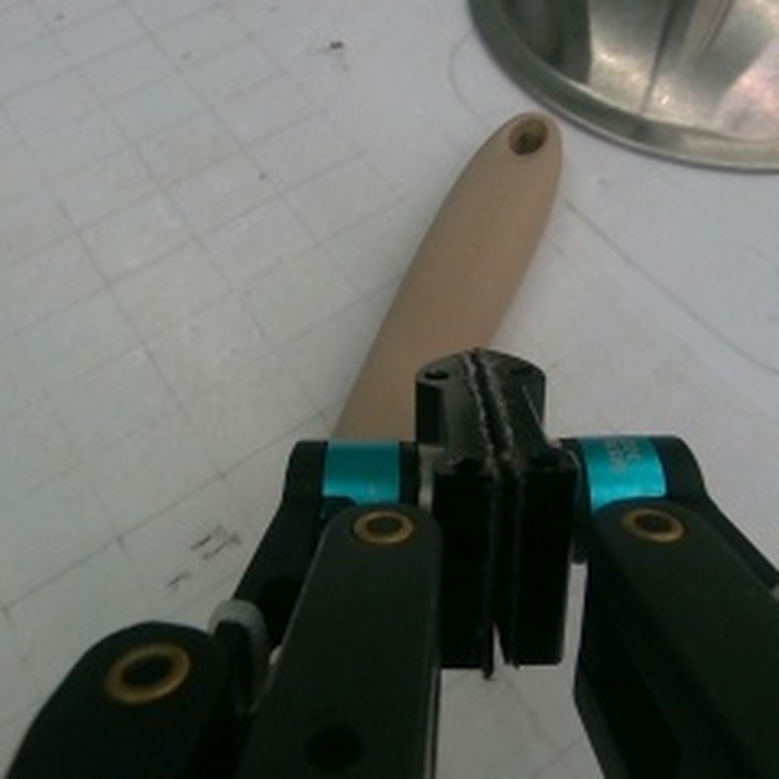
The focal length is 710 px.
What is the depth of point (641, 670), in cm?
5.9
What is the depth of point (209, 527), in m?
0.139
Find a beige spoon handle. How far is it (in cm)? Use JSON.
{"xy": [459, 287], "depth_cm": 13.9}
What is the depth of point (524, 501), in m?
0.073
